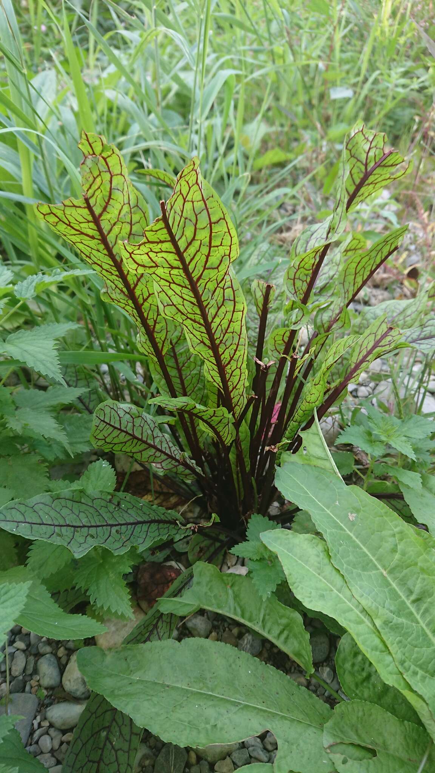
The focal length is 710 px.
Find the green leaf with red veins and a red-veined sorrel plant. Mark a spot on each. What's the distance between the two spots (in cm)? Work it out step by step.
Green leaf with red veins: at (198, 280), depth ≈ 50.0 cm
Red-veined sorrel plant: at (210, 321), depth ≈ 52.2 cm
Gap in the image plane ≈ 2.8 cm
Depth gap = 52.2 - 50.0 = 2.2 cm
Straight-line distance = √(gap in the image plane² + depth gap²) = √(2.8² + 2.2²) = 3.6 cm
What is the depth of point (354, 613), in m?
0.507
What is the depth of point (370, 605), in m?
0.509
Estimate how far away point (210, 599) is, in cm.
56.6
